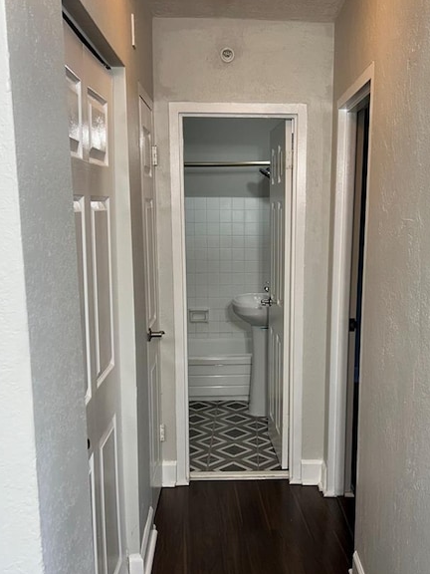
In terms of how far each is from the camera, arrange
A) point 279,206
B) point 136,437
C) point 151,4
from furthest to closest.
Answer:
point 279,206, point 151,4, point 136,437

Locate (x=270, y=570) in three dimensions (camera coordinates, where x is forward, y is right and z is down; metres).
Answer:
(2.36, 0.23, 1.21)

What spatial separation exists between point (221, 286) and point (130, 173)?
285 cm

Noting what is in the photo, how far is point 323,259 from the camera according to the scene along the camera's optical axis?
301 cm

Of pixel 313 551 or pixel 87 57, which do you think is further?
pixel 313 551

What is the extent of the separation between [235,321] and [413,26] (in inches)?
138

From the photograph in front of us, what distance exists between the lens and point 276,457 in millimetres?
3428

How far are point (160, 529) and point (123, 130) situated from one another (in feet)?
5.97

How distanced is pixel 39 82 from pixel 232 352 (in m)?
3.99

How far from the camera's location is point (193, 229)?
4.90 m

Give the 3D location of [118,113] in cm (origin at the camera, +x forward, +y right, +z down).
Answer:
(207, -33, -60)

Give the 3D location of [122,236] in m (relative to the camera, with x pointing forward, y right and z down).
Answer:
(2.11, -0.33, -0.18)

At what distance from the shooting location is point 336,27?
2.80m

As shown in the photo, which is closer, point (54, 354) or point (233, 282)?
point (54, 354)

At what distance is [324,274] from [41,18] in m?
2.16

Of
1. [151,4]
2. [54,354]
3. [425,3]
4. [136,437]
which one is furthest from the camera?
[151,4]

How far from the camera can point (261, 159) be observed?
449cm

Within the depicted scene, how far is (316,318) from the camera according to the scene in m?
3.04

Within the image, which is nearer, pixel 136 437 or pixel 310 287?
pixel 136 437

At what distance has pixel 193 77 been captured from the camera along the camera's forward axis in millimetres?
2902

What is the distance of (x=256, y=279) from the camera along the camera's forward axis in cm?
495

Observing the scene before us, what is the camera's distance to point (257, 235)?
4918 millimetres

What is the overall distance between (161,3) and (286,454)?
238 cm
